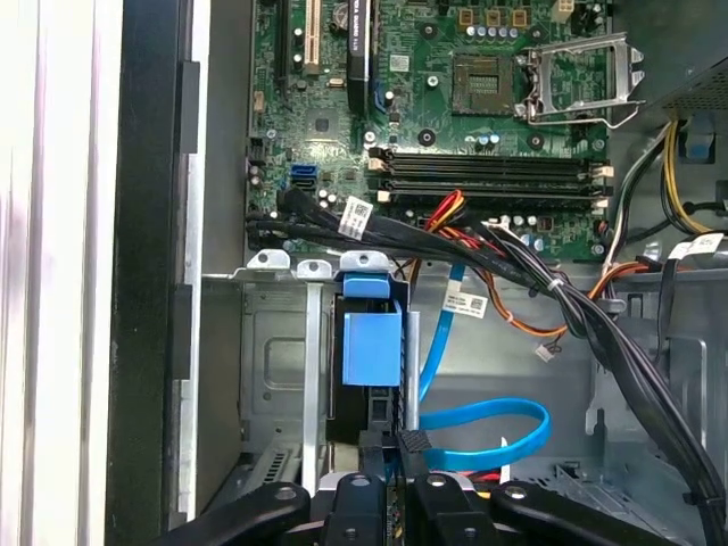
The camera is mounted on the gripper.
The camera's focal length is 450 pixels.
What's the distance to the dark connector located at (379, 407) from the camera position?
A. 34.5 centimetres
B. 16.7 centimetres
B.
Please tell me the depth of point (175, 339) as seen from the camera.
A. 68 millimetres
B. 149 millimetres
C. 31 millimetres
B.
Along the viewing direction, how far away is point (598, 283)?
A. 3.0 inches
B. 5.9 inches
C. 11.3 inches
C.
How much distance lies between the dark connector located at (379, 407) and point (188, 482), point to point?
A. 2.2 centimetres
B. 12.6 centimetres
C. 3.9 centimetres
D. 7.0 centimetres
D.
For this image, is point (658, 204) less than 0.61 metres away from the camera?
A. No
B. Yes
B.
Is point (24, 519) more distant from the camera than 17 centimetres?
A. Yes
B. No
A.
